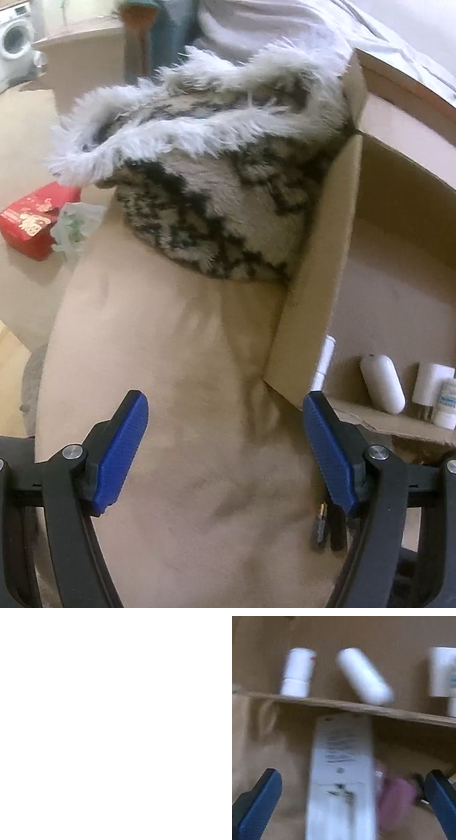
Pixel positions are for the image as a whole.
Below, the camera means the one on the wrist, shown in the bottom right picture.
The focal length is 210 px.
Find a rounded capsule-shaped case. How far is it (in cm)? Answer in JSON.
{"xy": [365, 676], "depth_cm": 15.5}
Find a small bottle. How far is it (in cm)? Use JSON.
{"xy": [297, 676], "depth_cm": 18.7}
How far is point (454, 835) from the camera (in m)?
0.070
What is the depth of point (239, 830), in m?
0.062
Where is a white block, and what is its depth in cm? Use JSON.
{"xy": [439, 671], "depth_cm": 15.3}
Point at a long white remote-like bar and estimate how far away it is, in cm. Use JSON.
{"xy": [342, 803], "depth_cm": 12.6}
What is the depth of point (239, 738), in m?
0.198
